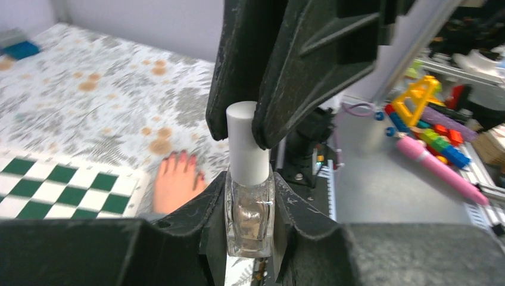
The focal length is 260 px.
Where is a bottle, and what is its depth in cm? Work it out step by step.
Pixel: (249, 185)
Opposite edges: (249, 101), (249, 257)
Size in the image = 257 - 101 = 156 px
Actual size ≈ 6.7 cm
Depth = focal length · actual size / size in the image = 260 · 6.7 / 156 = 11.2 cm
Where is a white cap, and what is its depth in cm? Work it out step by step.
Pixel: (249, 164)
Opposite edges: (245, 101), (250, 185)
Size in the image = √((250 - 245)² + (185 - 101)²) = 84 px
Actual size ≈ 3.4 cm
Depth = focal length · actual size / size in the image = 260 · 3.4 / 84 = 10.5 cm
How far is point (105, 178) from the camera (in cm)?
47.0
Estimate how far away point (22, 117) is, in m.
0.523
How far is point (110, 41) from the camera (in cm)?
76.5
